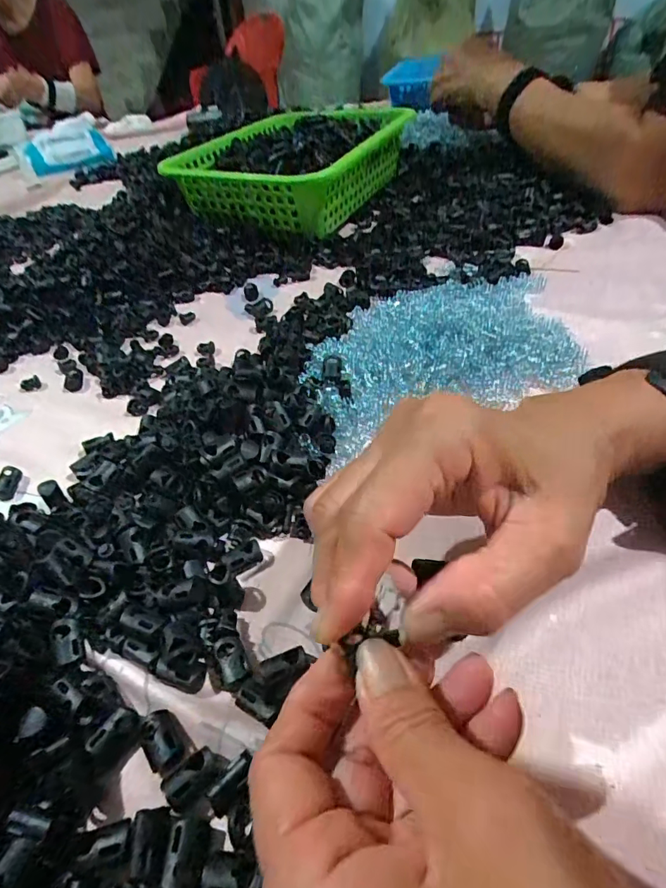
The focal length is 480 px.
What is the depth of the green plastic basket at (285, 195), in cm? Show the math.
Endpoints: (158, 172), (401, 144)
Physical span ≈ 30.3 cm
Span in pixels = √((401 − 158)² + (172 − 144)²) = 245 px
Depth = focal length × physical span / span in pixels = 480 × 30.3 / 245 = 59.4 cm
